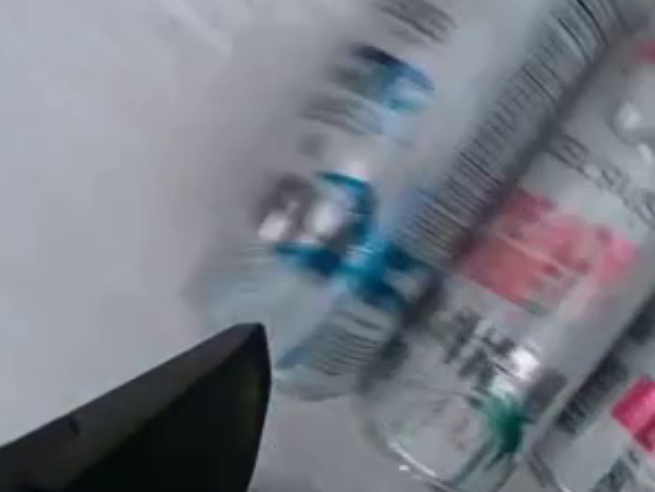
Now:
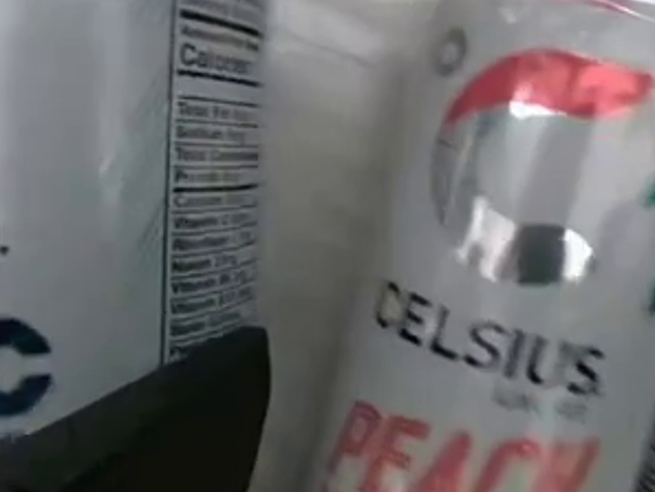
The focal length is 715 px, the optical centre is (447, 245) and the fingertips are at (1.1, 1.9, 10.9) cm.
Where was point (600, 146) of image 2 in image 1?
out of view
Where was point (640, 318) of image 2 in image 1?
out of view
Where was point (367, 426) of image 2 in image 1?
[520, 197]
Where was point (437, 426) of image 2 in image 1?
[562, 208]
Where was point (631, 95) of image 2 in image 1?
out of view
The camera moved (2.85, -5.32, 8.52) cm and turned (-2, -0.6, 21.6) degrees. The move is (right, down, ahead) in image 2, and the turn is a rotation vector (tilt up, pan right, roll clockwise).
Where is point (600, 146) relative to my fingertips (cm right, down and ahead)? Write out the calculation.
In image 1: out of view, so can't triangulate
Estimated depth ≈ 10.3 cm
Right of the camera = (x − centre x) × depth / focal length = (600 − 447) × 10.3 / 715 = 2.2 cm
Down from the camera = (y − centre y) × depth / focal length = (146 − 245) × 10.3 / 715 = -1.4 cm
From the fingertips = (right, down, depth) − fingertips = (2.2, -1.4, 10.3) − (1.1, 1.9, 10.9) = (1.1, -3.3, -0.6) cm
Would the fingertips close on that exact spot? no
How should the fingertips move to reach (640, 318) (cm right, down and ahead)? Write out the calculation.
In image 1: out of view, so can't triangulate
Estimated depth ≈ 11.1 cm
Right of the camera = (x − centre x) × depth / focal length = (640 − 447) × 11.1 / 715 = 3.0 cm
Down from the camera = (y − centre y) × depth / focal length = (318 − 245) × 11.1 / 715 = 1.1 cm
From the fingertips = (right, down, depth) − fingertips = (3.0, 1.1, 11.1) − (1.1, 1.9, 10.9) = (1.9, -0.8, 0.2) cm
Would the fingertips close on that exact spot? yes
